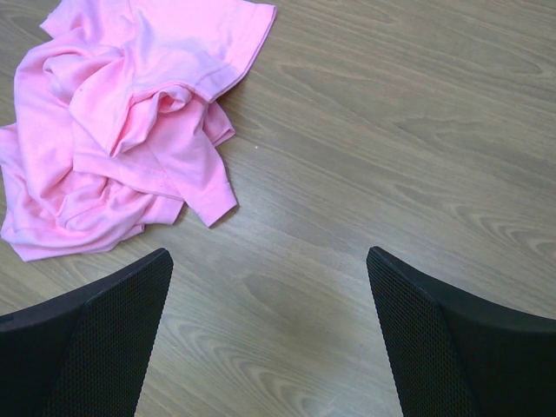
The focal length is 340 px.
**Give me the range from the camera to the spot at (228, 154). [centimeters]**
35.1cm

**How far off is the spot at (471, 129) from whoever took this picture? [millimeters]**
327mm

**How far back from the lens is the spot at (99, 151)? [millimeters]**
326mm

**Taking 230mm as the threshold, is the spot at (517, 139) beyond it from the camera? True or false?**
True

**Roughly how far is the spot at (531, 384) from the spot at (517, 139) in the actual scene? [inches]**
13.2in

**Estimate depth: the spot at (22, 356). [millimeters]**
65mm

